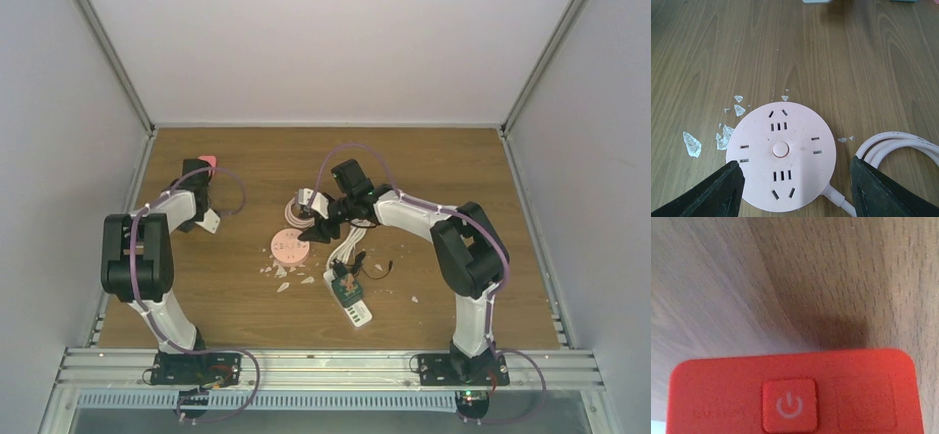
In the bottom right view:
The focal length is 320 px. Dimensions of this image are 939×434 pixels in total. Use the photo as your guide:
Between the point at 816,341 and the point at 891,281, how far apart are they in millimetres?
40

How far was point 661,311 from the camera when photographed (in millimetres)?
119

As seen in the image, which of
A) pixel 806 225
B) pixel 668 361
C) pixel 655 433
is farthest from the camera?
pixel 655 433

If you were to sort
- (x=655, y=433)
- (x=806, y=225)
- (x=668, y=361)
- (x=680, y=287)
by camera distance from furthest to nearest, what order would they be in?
(x=655, y=433)
(x=668, y=361)
(x=680, y=287)
(x=806, y=225)

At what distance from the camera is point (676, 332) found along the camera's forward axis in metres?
0.13

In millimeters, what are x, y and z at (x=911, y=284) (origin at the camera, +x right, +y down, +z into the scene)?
(29, -10, 81)

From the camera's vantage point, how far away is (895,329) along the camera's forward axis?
0.322ft

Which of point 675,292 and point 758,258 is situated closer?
point 758,258

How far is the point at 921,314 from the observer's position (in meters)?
0.09

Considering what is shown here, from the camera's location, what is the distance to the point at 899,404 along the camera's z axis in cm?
7.4

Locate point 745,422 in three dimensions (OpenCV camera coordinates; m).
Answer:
(-0.012, 0.023, 0.075)

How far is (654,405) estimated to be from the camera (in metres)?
0.26

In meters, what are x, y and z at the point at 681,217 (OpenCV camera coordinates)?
(-0.026, -0.025, 0.078)

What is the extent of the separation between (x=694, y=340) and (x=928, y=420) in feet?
0.39

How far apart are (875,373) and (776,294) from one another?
3.7 cm

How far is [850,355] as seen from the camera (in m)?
0.08

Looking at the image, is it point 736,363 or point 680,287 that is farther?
point 680,287

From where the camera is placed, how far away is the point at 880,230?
2.75 inches

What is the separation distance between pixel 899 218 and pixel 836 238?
1.4 centimetres

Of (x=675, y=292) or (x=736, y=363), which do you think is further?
(x=675, y=292)

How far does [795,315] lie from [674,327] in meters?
0.05

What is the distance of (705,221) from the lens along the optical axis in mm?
78
